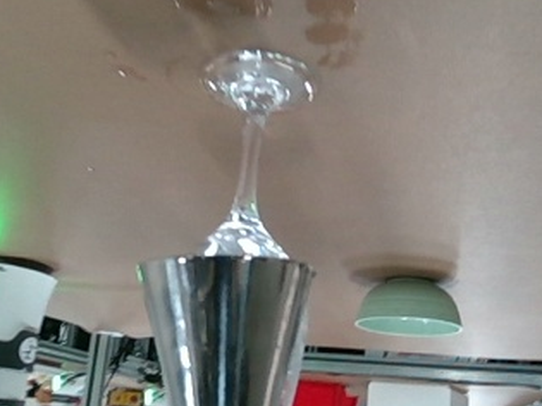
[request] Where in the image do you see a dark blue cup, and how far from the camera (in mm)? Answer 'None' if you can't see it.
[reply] None
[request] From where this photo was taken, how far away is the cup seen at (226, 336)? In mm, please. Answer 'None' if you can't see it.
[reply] 132 mm.
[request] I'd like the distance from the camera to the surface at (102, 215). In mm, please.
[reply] 686 mm.
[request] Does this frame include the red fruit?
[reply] No.
